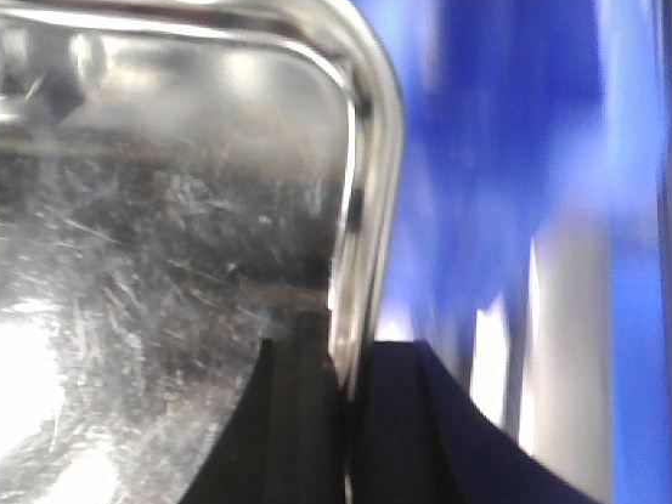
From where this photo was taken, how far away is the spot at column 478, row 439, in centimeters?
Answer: 8.2 centimeters
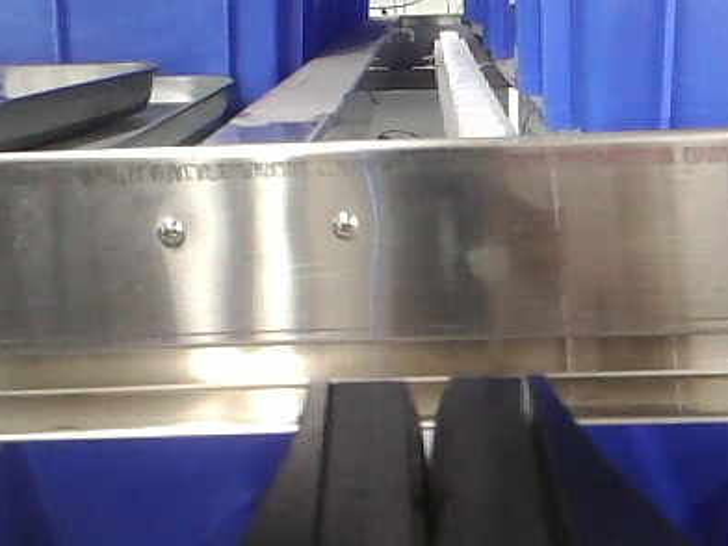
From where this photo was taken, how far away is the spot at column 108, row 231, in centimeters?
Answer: 29.3 centimeters
